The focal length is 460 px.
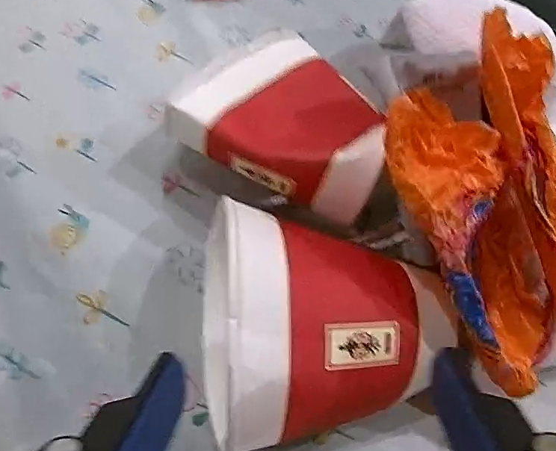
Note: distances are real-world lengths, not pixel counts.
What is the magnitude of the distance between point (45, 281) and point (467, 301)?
0.148 meters

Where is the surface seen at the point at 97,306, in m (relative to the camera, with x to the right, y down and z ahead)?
(-0.066, 0.029, 0.157)

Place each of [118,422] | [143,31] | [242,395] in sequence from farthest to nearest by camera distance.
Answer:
1. [143,31]
2. [242,395]
3. [118,422]

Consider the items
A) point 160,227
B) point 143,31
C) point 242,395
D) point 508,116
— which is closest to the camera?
point 242,395

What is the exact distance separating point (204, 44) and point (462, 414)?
0.207 m

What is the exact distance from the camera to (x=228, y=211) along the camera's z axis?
5.78 inches

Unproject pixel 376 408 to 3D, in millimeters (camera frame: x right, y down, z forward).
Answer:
(33, 62, 145)

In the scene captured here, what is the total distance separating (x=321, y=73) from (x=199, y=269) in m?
0.097

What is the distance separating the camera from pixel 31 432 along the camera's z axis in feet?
0.428

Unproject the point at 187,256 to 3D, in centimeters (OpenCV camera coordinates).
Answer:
(-3.5, 1.2, 17.5)

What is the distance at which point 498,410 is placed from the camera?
8.2cm

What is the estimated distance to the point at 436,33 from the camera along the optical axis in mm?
200

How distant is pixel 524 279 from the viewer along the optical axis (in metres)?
0.170

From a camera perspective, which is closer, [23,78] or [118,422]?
[118,422]

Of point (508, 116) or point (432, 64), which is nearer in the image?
point (508, 116)

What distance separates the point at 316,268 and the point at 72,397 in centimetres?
9.5

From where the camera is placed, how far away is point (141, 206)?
0.178 metres

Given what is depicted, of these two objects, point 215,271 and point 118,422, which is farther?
point 215,271

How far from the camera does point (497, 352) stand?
0.143m

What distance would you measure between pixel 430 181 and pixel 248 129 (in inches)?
2.71

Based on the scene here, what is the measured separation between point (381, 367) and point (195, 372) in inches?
2.57

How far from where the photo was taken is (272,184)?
0.571 ft

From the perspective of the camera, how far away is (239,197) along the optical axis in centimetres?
19.2
